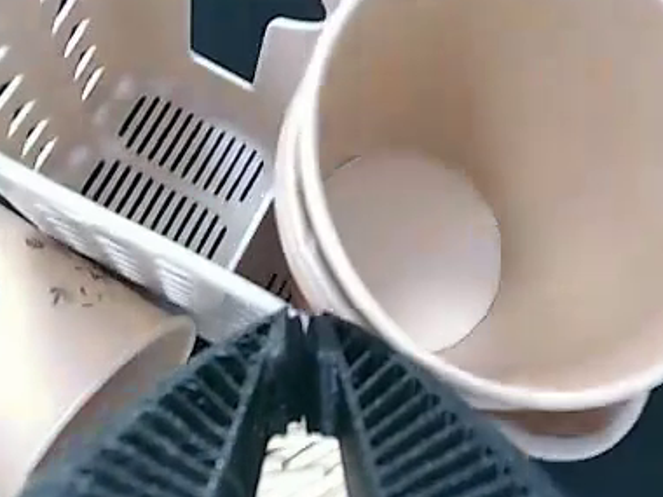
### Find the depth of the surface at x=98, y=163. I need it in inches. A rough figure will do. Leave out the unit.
12

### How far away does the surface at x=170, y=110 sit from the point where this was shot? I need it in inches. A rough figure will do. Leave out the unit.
12

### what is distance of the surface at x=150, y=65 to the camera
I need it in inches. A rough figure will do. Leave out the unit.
11

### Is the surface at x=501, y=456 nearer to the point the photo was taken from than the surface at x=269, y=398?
Yes

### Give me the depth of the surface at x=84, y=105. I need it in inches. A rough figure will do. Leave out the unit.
11

